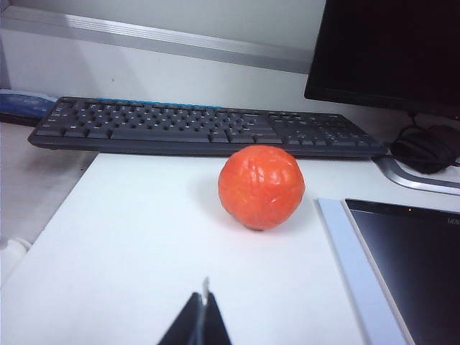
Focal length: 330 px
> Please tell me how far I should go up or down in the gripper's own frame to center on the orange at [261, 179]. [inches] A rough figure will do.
The up/down move of the end effector in its own frame that lines it up with the orange at [261, 179] is 2 in down.
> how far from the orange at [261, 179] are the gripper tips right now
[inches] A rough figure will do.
Measured from the fingertips, the orange at [261, 179] is 7 in away.
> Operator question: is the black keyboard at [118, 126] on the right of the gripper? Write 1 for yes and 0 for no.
0
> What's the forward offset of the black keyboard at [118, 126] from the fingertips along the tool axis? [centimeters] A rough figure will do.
In the gripper's forward direction, the gap from the tips to the black keyboard at [118, 126] measures 30 cm.
